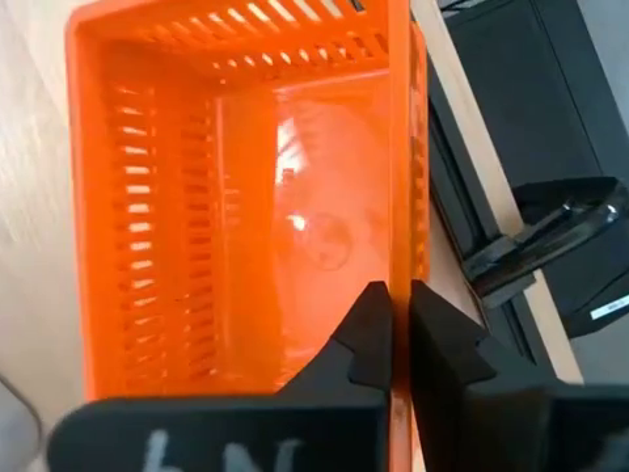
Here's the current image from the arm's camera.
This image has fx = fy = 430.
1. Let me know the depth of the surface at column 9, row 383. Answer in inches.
8.8 in.
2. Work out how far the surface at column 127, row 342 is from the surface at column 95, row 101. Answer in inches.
3.1 in.
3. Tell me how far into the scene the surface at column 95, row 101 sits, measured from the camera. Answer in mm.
140 mm.
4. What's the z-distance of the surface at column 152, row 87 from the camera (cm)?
15.7 cm.
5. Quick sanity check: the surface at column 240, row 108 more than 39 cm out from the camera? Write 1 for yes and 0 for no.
0
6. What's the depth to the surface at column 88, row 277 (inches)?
5.4 in.
